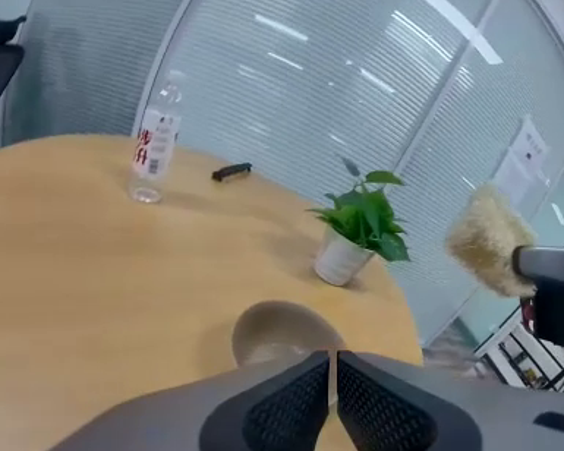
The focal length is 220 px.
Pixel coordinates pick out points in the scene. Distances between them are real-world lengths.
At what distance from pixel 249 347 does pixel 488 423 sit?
0.22m

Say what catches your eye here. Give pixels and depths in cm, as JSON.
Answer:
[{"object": "bowl", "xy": [280, 333], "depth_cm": 23.2}]

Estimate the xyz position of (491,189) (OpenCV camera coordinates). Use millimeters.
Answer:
(151, -30, 117)

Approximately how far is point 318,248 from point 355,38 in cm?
84.9

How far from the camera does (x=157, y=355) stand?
0.600 ft

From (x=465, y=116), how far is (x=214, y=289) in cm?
119.2

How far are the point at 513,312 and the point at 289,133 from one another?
2229 millimetres

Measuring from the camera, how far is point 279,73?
0.79 m

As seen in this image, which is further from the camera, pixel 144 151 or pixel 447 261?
pixel 447 261

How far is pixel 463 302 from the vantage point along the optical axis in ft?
3.67

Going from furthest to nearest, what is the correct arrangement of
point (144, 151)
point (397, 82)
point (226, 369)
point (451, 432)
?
point (397, 82), point (144, 151), point (226, 369), point (451, 432)

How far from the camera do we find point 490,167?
2.632 ft

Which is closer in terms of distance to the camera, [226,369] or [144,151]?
[226,369]

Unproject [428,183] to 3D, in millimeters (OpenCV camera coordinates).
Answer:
(682, -213, 892)

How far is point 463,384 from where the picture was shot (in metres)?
0.05

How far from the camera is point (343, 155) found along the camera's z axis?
0.89m

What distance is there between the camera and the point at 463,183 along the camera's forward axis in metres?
0.86

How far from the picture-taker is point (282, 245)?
454 mm
